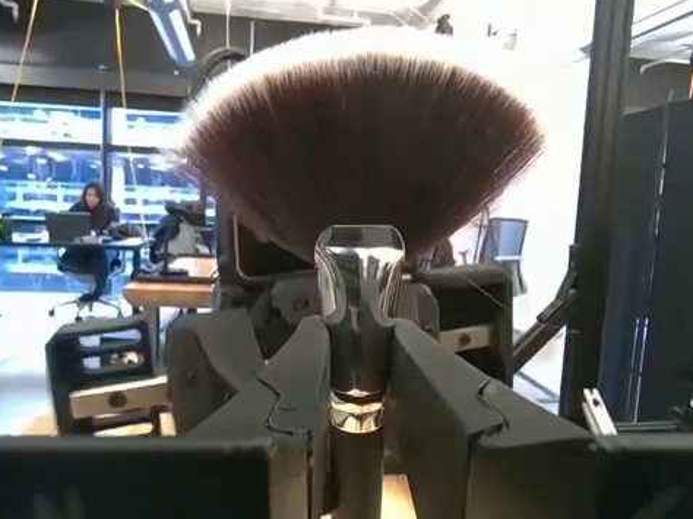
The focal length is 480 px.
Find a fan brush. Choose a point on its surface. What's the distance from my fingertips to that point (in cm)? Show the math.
Where the fingertips would meet: at (361, 343), depth: about 11.0 cm
Fan brush: at (361, 129), depth: about 11.8 cm
Ahead = object depth - fingertip depth = 11.8 - 11.0 = 0.8 cm
Right of the fingertips: about 0.1 cm
Down from the fingertips: about -5.2 cm
Straight-line distance = sqrt(ahead^2 + right^2 + down^2) = sqrt(0.8^2 + 0.1^2 + (-5.2)^2) = 5.3 cm
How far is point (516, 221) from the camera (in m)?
3.88
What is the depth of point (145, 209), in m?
4.22
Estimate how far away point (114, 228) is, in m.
3.83
